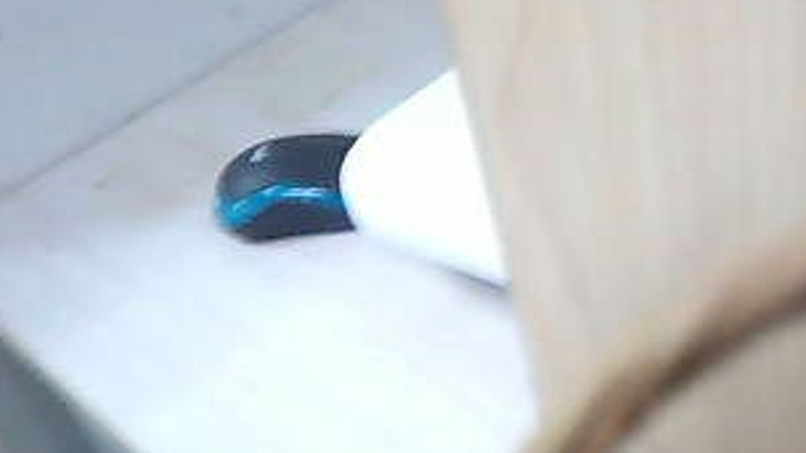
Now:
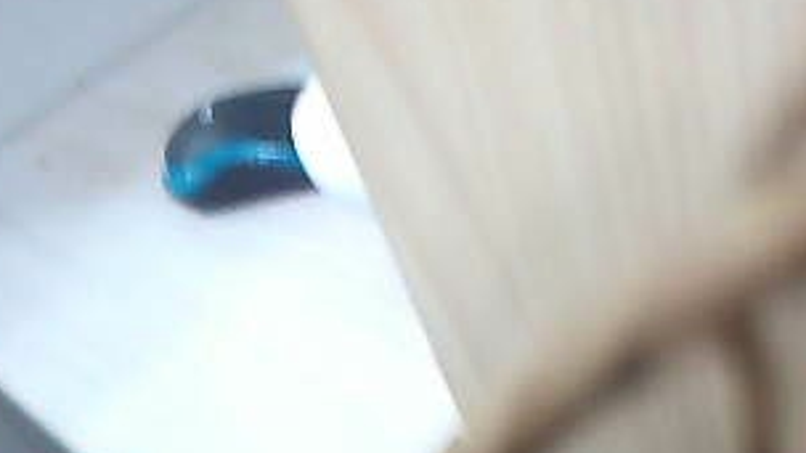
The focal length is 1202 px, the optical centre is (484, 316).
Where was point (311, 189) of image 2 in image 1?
[351, 230]
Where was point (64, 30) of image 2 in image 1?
[125, 63]
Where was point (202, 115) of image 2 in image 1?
[257, 152]
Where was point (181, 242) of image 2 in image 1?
[227, 268]
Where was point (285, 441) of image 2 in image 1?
[317, 452]
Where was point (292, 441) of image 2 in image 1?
[325, 452]
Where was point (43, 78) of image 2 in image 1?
[102, 104]
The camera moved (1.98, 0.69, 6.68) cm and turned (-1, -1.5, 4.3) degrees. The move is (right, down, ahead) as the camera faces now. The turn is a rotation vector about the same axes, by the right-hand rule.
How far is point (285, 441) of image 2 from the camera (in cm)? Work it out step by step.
In image 1: (317, 452)
Lens distortion: small
With the camera's turn undone = (317, 452) rotated by (1, 1.5, -4.3) degrees = (359, 441)
Disparity in x = 359 - 285 = 74 px
Pixels from centre = 359 - 484 = -125 px
Depth = (focal length * move right - pixels from centre * move ahead) / disparity = (1202 * 1.98 - (-125) * 6.68) / 74 = (2379.96 - (-835)) / 74 = 3214.96 / 74 = 43.4 cm
